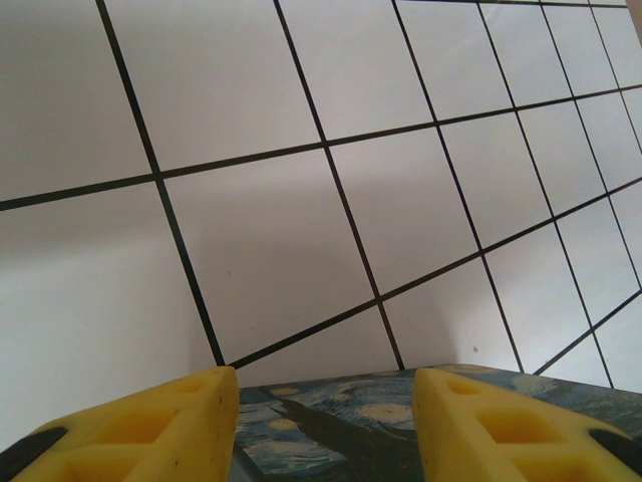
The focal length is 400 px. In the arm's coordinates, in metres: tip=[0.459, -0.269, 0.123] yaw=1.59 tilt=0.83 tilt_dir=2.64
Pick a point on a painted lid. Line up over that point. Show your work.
Painted lid: pixel (331, 442)
Spot straight below the gripper: (211, 362)
Gap right in the image ≈ 0.033 m
Gap up in the image ≈ -0.028 m
Image right, in the arm's axes = (cos(yaw), sin(yaw)) = (cos(1.59), sin(1.59)) = (-0.019, 1.000)
Image up, in the arm's axes = (-sin(yaw), cos(yaw)) = (-1.000, -0.019)
Move = gap right × image right + gap up × image up = 0.033 × (-0.019, 1.000) + (-0.028) × (-1.000, -0.019) = (0.027, 0.034) m
New position = tip + move = (0.459, -0.269) + (0.027, 0.034) = (0.486, -0.235) m
Length of the move = √(0.027² + 0.034²) = 0.043 m
Lined up to begin with (within 0.02 m)? 0.043 ≥ 0.02, so no
